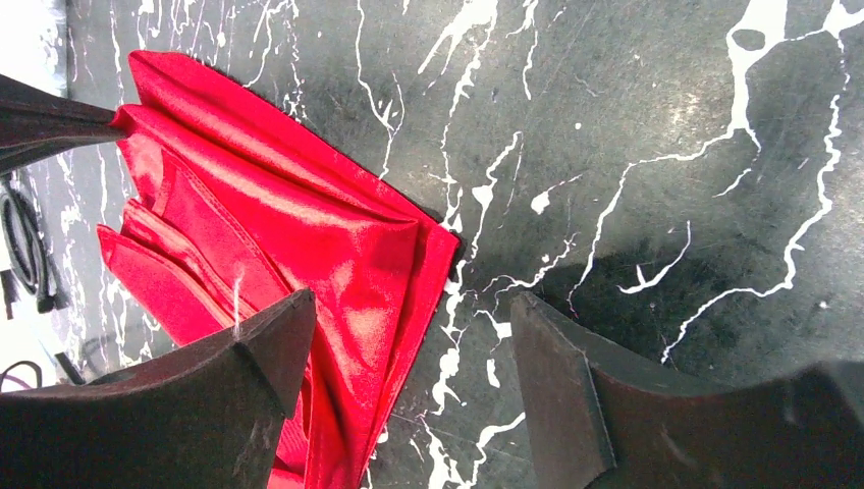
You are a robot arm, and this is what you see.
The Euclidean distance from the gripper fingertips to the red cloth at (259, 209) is 4 in.
